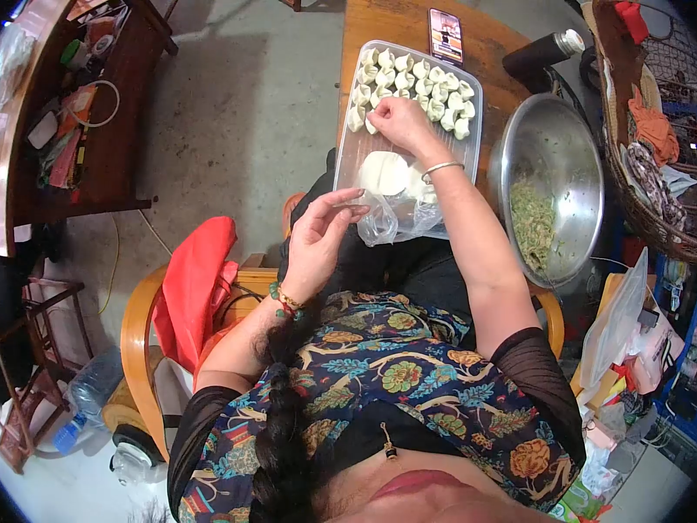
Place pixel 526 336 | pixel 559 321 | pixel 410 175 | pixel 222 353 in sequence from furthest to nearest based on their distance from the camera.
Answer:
pixel 559 321 → pixel 410 175 → pixel 222 353 → pixel 526 336

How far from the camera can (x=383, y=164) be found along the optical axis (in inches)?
16.48

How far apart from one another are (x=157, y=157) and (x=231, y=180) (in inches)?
13.71

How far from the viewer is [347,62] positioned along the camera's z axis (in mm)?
386

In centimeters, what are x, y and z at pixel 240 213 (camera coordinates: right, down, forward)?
(-39.3, -17.3, 91.2)

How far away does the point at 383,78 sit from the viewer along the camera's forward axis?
0.384 metres

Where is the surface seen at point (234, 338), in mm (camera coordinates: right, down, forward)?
(-158, 108, 338)

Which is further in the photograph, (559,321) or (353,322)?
(559,321)

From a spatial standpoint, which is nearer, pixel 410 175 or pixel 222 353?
pixel 222 353

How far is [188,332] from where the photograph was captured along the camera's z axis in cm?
47.9

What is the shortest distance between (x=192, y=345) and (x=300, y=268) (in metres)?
0.376

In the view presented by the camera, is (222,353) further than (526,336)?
Yes

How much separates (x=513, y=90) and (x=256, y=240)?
37.36 inches

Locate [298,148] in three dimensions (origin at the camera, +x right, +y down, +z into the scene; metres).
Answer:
(-0.181, -0.406, 0.897)

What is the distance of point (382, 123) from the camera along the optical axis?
0.359 metres

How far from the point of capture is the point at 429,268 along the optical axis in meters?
0.613

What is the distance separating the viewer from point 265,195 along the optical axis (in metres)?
0.905

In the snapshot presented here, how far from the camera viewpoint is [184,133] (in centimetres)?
78.7

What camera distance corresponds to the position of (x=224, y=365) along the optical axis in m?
0.330

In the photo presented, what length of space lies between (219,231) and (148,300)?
9.41 inches

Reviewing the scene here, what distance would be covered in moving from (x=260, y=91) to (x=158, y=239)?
0.695 m

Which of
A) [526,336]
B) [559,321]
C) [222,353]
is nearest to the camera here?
[526,336]

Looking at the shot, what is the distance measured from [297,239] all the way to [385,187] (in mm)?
198
